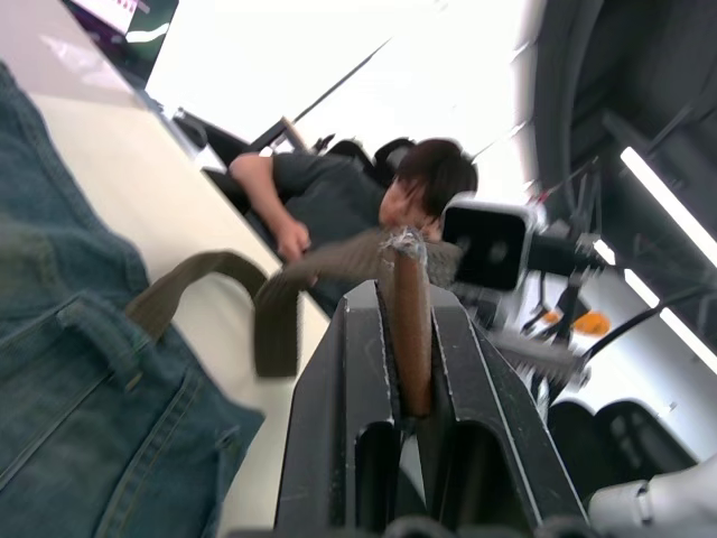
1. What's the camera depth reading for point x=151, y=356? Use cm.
roughly 24.4 cm
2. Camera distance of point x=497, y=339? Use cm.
roughly 19.9 cm
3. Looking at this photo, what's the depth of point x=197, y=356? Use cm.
roughly 31.2 cm
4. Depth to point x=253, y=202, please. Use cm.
roughly 105.1 cm
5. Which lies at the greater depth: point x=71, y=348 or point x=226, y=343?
point x=226, y=343
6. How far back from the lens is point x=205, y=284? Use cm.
roughly 39.5 cm
